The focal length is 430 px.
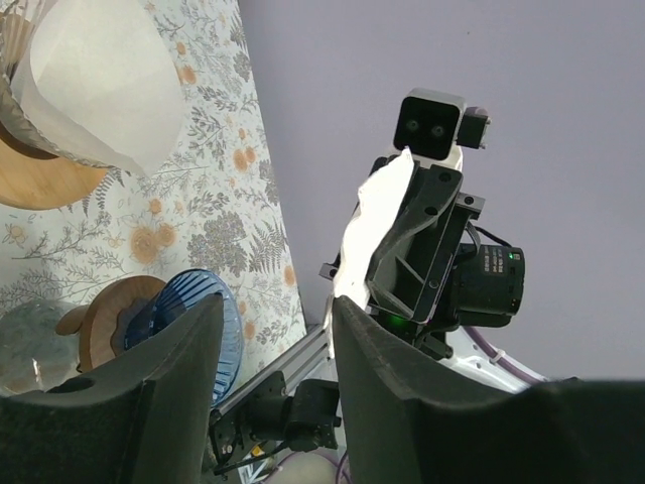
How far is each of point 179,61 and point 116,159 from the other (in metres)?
0.479

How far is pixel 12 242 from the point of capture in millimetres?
361

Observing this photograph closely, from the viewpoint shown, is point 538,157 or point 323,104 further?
point 323,104

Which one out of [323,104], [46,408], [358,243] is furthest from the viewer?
[323,104]

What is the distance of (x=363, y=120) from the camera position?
2.723 ft

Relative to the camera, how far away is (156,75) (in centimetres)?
26.6

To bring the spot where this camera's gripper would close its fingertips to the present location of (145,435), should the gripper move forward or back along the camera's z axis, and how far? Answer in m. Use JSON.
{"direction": "back", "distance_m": 0.086}

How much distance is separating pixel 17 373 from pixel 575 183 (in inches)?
31.19

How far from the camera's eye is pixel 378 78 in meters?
0.809

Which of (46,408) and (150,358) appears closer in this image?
(46,408)

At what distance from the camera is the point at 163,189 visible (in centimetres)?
55.3

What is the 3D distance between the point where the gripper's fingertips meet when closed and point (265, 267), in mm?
614

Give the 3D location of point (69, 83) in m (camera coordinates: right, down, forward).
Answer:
(-0.155, -0.097, 0.252)

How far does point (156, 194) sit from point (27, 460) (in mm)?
540

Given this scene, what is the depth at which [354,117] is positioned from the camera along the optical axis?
835mm

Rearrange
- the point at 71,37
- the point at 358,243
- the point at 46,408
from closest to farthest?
the point at 46,408
the point at 358,243
the point at 71,37

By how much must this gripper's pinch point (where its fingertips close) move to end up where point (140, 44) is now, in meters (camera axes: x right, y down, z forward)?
(-0.096, -0.141, 0.107)

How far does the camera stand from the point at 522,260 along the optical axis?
35.1cm

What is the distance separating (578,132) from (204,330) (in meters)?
0.766

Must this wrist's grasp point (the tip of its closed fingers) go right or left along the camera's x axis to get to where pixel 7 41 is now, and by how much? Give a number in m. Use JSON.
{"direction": "left", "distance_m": 0.129}

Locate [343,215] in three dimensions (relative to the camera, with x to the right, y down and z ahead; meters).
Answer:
(0.039, -0.053, 0.876)

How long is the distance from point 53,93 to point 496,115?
27.00 inches

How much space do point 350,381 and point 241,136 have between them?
2.290ft

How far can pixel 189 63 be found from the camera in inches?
25.47

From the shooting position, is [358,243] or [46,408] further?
[358,243]

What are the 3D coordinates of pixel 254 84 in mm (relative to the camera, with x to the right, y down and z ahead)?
(-133, -304, 827)

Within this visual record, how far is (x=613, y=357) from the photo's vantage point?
75.2 cm
